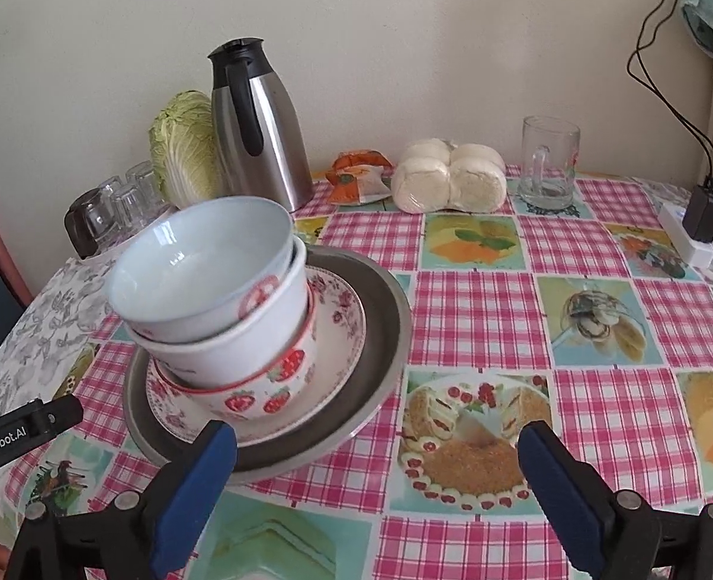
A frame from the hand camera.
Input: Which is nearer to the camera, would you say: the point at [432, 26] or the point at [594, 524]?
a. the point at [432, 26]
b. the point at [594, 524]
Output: b
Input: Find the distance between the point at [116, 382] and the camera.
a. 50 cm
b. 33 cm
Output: b
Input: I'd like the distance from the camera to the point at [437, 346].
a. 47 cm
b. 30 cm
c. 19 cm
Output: b
